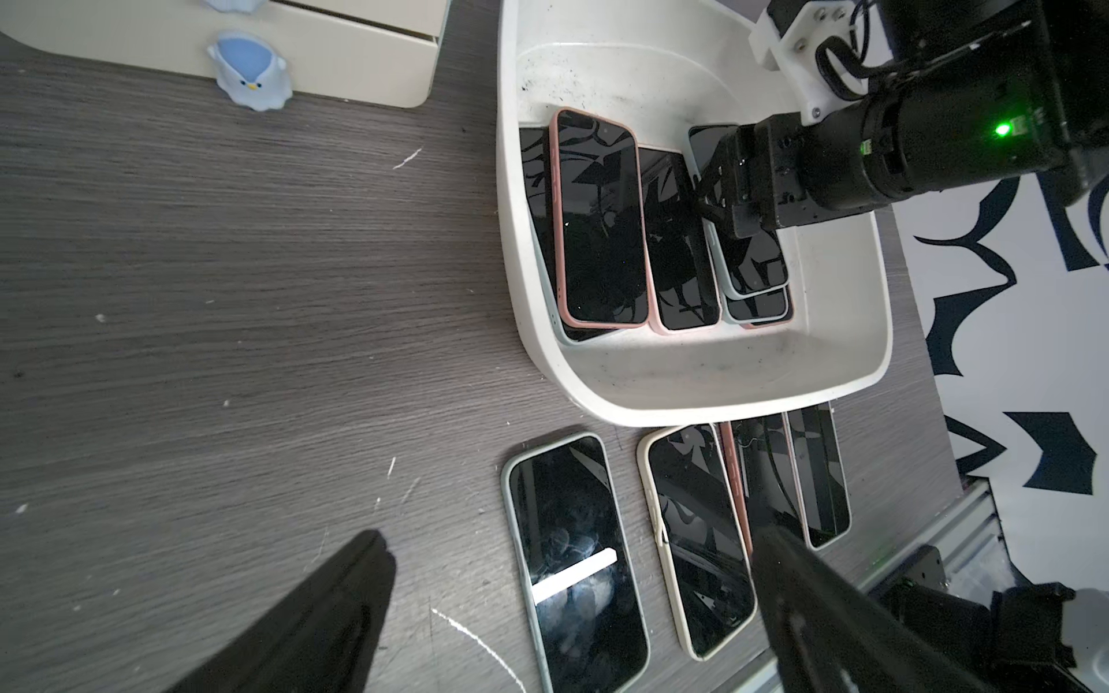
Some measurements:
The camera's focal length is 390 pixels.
(1) Along the viewing direction, how far away is the laid-out phone at (587, 622)? Answer in cm. Reply in plain English.
Solution: Looking through the camera, the laid-out phone at (587, 622) is about 24.3 cm away.
(2) Actual length of the top phone at (602, 270), please. Answer in cm. Reply in plain English.
Solution: Measured end to end, the top phone at (602, 270) is approximately 14.9 cm.
(3) Please tell me the depth of the top phone at (602, 270) as seen from the camera. Answer in cm. Reply in plain English.
Solution: The camera is separated from the top phone at (602, 270) by 27.4 cm.
